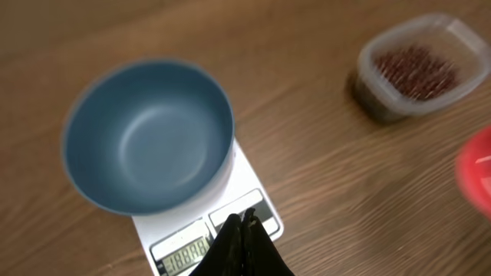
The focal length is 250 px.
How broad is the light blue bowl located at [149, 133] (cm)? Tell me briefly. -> I'd put it at 16 centimeters.
